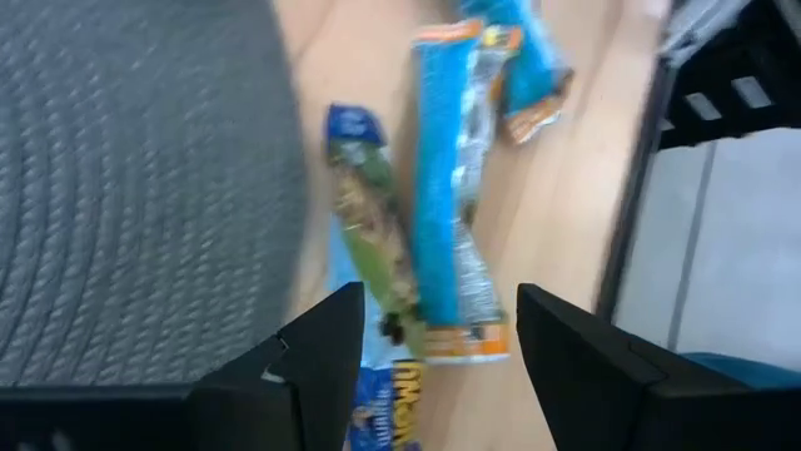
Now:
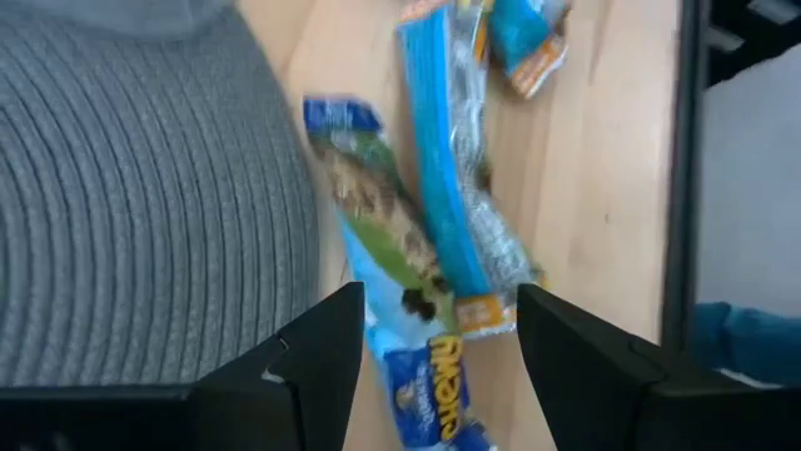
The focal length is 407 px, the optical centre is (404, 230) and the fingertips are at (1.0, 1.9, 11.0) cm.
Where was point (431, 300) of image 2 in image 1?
[404, 325]
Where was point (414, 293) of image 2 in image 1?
[392, 316]
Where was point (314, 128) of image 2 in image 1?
[335, 136]
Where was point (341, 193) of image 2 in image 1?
[342, 204]
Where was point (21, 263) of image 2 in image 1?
out of view
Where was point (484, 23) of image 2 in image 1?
[503, 69]
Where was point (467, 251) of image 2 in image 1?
[445, 283]
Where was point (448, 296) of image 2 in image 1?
[421, 323]
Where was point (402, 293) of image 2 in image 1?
[381, 315]
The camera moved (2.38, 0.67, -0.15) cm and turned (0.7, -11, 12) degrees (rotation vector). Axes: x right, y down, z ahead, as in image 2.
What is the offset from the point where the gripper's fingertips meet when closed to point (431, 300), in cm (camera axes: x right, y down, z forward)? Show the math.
Match in image 1: (404, 325)
Lens distortion: small
With the camera's turn undone = (404, 325) rotated by (-0.7, 11, -12) degrees = (504, 322)
Shift in x = 504 - 431 = 73 px
Pixels from centre = 504 - 404 = 100 px
Depth = (focal length · move right - pixels from centre · move ahead) / shift = (407 · 2.38 - 100 · (-0.15)) / 73 = (968.66 - (-15)) / 73 = 983.66 / 73 = 13.5 cm
Right of the camera = (x - centre x) · depth / focal length = (431 - 404) · 13.5 / 407 = 0.9 cm
Down from the camera = (y - centre y) · depth / focal length = (300 - 230) · 13.5 / 407 = 2.3 cm
Offset = (right, down, depth) - fingertips = (0.9, 2.3, 13.5) - (1.0, 1.9, 11.0) = (-0.1, 0.4, 2.5) cm
Between the fingers? no
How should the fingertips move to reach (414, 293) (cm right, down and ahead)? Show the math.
Match in image 1: (392, 316)
Lens distortion: small
With the camera's turn undone = (392, 316) rotated by (-0.7, 11, -12) degrees = (489, 315)
Shift in x = 489 - 414 = 75 px
Pixels from centre = 489 - 404 = 85 px
Depth = (focal length · move right - pixels from centre · move ahead) / shift = (407 · 2.38 - 85 · (-0.15)) / 75 = (968.66 - (-12.75)) / 75 = 981.41 / 75 = 13.1 cm
Right of the camera = (x - centre x) · depth / focal length = (414 - 404) · 13.1 / 407 = 0.3 cm
Down from the camera = (y - centre y) · depth / focal length = (293 - 230) · 13.1 / 407 = 2.0 cm
Offset = (right, down, depth) - fingertips = (0.3, 2.0, 13.1) - (1.0, 1.9, 11.0) = (-0.7, 0.1, 2.1) cm
Between the fingers? no
